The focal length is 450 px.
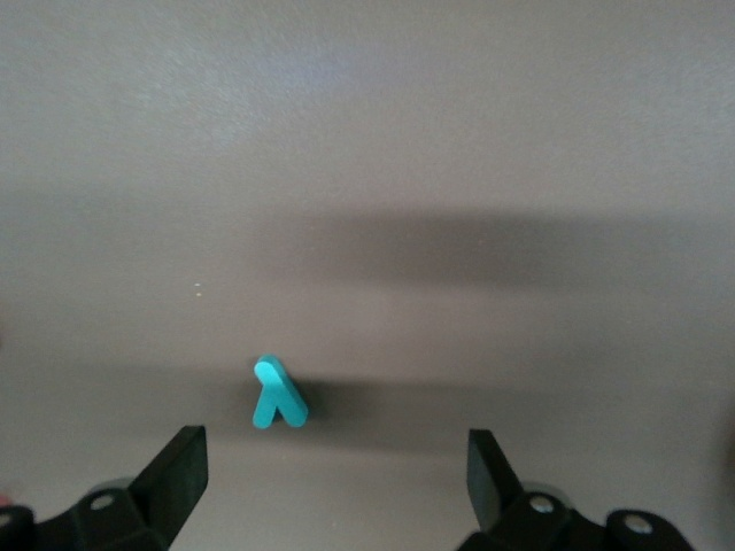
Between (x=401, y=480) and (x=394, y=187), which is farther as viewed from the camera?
(x=401, y=480)

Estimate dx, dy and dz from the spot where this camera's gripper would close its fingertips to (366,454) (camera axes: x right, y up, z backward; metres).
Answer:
(0.009, -0.024, -0.046)

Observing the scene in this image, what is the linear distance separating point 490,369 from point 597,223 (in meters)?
0.077

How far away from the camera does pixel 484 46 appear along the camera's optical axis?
6.56 inches

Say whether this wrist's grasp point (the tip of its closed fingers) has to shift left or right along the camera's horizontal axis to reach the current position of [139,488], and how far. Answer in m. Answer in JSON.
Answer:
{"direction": "left", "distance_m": 0.049}

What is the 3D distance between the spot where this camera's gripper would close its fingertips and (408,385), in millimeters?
47

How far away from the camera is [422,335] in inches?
7.66

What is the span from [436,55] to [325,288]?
0.102 meters

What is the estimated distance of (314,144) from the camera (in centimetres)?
17.5

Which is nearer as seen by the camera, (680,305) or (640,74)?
(640,74)

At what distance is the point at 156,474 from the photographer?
118 millimetres

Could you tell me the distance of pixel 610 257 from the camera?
18.6cm

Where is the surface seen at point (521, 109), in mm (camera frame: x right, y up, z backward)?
(59, 65, -172)

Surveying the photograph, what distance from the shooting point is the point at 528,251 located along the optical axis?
185mm

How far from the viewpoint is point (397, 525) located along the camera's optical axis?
0.719 ft

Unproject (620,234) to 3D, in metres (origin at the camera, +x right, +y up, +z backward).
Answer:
(0.104, 0.018, -0.183)

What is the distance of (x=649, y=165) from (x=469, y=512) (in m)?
0.177

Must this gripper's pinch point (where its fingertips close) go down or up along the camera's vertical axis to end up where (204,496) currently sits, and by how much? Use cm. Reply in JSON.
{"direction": "down", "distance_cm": 4.8}

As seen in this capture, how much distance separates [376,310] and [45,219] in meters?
0.143

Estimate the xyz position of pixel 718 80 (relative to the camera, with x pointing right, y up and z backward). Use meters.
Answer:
(0.133, 0.075, -0.169)

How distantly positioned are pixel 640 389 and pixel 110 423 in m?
0.245

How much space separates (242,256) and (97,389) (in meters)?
0.095

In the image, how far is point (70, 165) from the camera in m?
0.178

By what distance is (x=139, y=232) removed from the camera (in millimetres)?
184

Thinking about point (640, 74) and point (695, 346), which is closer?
point (640, 74)
